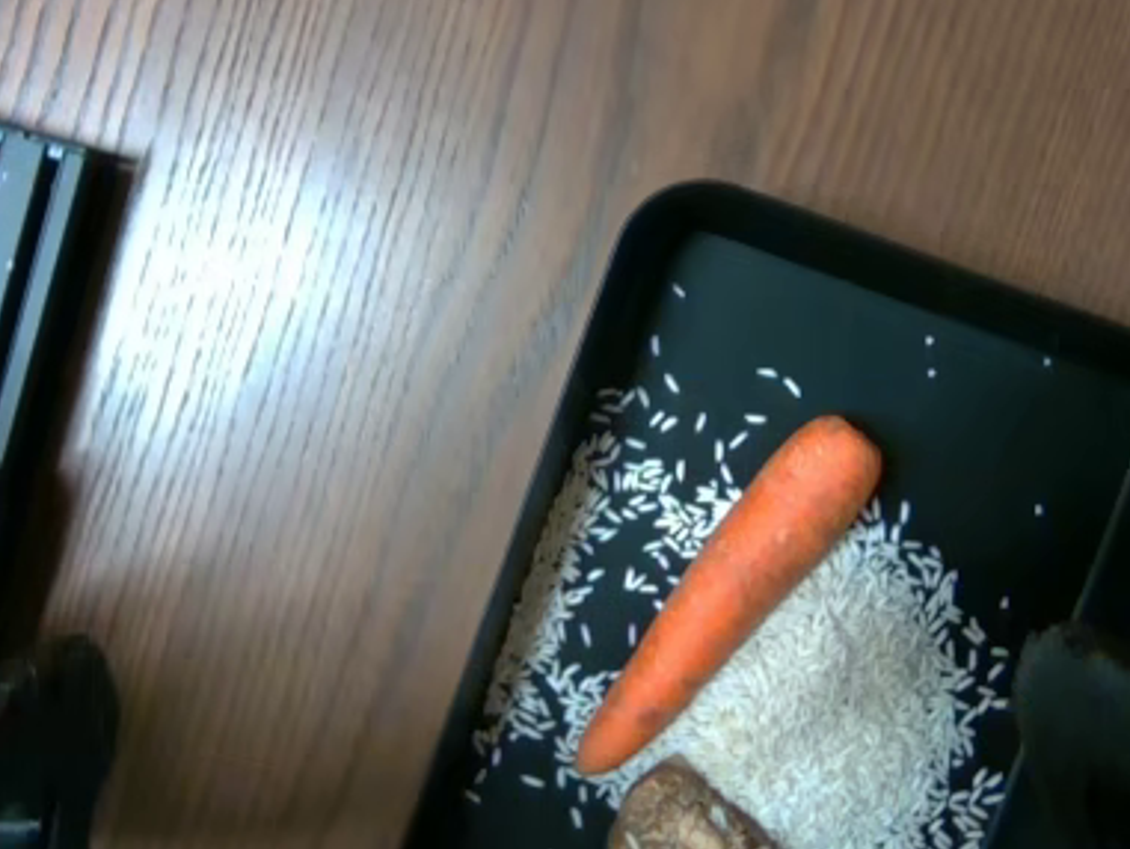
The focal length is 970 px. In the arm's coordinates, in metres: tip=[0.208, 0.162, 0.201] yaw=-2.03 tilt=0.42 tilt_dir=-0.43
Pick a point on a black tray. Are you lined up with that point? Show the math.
Black tray: at (1072, 437)
Spot straight below the gripper: (573, 428)
Offset right in the picture ≈ 0.155 m
Offset up in the picture ≈ -0.002 m
Picture right, in the arm's axes = (cos(yaw), sin(yaw)) = (cos(-2.03), sin(-2.03)) = (-0.443, -0.896)
Picture up, in the arm's axes = (-sin(yaw), cos(yaw)) = (0.896, -0.443)
Move = offset right × picture right + offset up × picture up = 0.155 × (-0.443, -0.896) + (-0.002) × (0.896, -0.443) = (-0.070, -0.138) m
Goal = tip + move = (0.208, 0.162) + (-0.070, -0.138) = (0.138, 0.024) m
Length of the move = √((-0.070)² + (-0.138)²) = 0.155 m
Lined up (within 0.02 m)? 0.155 ≥ 0.02, so no
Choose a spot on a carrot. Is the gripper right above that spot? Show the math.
Carrot: at (793, 515)
Spot straight below the gripper: (573, 428)
Offset right in the picture ≈ 0.063 m
Offset up in the picture ≈ -0.022 m
Picture right, in the arm's axes = (cos(yaw), sin(yaw)) = (cos(-2.03), sin(-2.03)) = (-0.443, -0.896)
Picture up, in the arm's axes = (-sin(yaw), cos(yaw)) = (0.896, -0.443)
Move = offset right × picture right + offset up × picture up = 0.063 × (-0.443, -0.896) + (-0.022) × (0.896, -0.443) = (-0.048, -0.047) m
Goal = tip + move = (0.208, 0.162) + (-0.048, -0.047) = (0.160, 0.115) m
Length of the move = √((-0.048)² + (-0.047)²) = 0.067 m
Lined up (within 0.02 m)? 0.067 ≥ 0.02, so no
